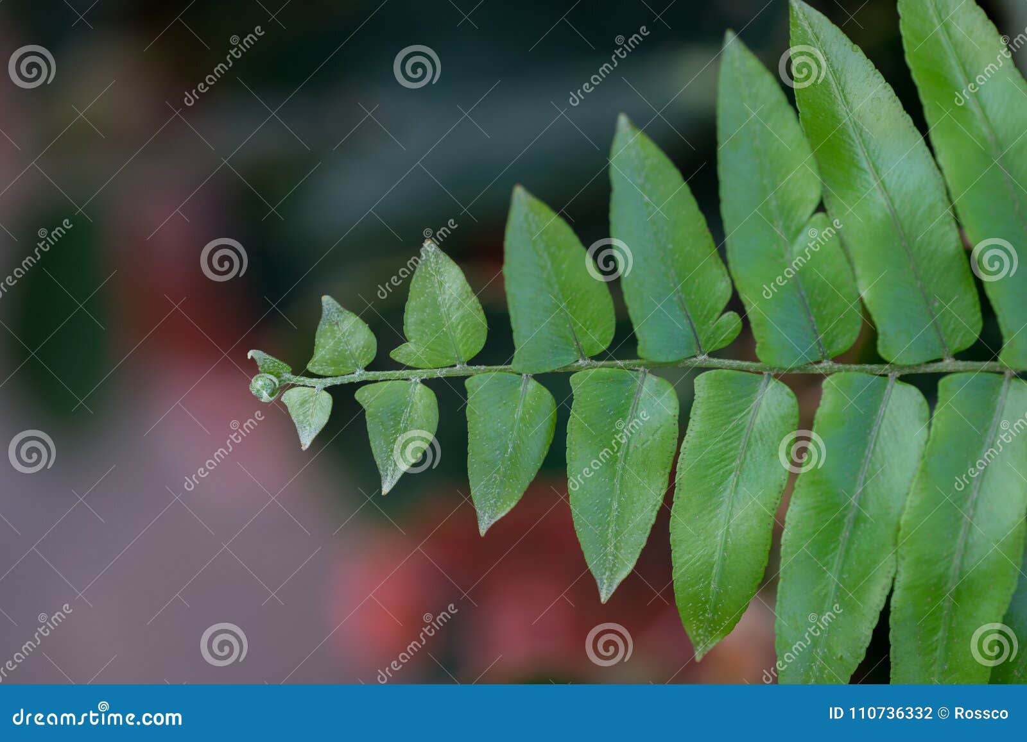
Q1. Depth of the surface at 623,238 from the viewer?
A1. 9.6cm

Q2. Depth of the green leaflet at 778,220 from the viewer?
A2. 9.5cm

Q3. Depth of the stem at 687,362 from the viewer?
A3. 10.0cm

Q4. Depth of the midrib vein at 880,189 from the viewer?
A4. 9.5cm

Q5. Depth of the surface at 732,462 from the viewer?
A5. 9.9cm

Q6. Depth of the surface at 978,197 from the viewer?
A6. 9.5cm

